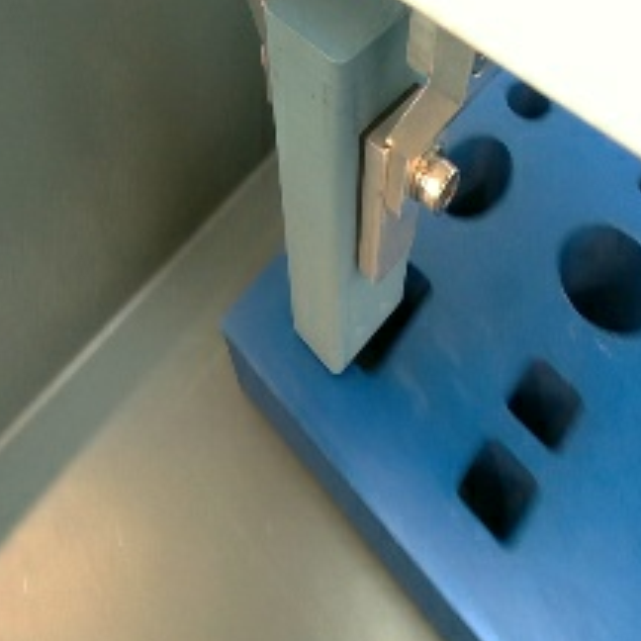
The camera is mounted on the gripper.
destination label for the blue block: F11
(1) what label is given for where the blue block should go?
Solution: the blue block should go to F11.
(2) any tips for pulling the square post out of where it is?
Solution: grip it firmly and lift straight up
(3) Quick sanity check: the bright blue board at pixel 428,413 more than 200 mm out from the camera? (yes/no)
Solution: No
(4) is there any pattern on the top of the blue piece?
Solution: yes, it has a mix of round and square holes in it.
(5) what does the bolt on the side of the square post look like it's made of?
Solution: it looks like shiny metal.
